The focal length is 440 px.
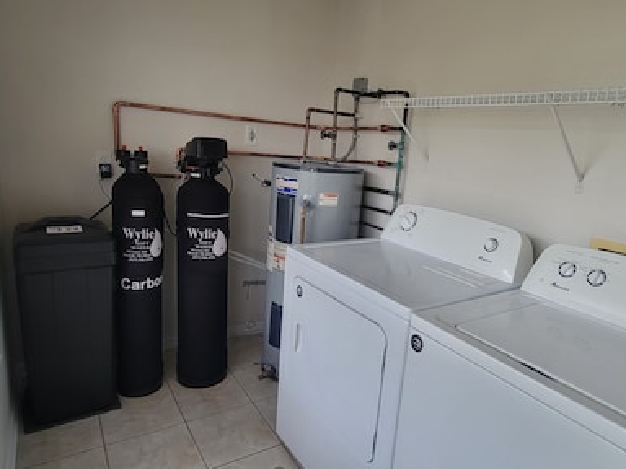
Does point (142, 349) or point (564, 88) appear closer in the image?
point (564, 88)

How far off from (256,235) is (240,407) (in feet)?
3.55

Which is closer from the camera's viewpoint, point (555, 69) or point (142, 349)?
point (555, 69)

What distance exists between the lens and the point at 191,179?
2.25 m

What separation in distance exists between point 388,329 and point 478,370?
1.11ft

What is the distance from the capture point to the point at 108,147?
2366 mm

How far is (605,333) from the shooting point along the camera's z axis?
1.22m

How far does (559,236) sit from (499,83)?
2.33ft

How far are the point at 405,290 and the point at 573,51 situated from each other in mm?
1106

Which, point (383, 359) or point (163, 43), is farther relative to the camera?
point (163, 43)

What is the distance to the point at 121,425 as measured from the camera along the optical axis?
2.13 meters

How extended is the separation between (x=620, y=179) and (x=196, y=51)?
2.15m

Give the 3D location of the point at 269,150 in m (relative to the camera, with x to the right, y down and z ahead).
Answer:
(-0.27, -0.53, 2.82)

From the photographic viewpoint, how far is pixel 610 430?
819 millimetres

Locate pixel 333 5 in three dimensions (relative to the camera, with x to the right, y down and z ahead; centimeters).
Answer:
(14, -146, 282)

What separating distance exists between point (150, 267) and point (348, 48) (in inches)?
69.6

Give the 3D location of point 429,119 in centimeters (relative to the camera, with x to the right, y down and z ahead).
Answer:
(60, -58, 221)

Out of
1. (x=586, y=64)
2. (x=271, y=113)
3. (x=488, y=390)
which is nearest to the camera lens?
(x=488, y=390)

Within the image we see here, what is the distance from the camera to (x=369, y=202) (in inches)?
103

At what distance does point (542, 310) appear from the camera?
138 centimetres

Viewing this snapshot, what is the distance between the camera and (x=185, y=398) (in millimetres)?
2359

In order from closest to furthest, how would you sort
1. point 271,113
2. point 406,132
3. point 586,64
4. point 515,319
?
point 515,319 → point 586,64 → point 406,132 → point 271,113

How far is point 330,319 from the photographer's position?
162 cm
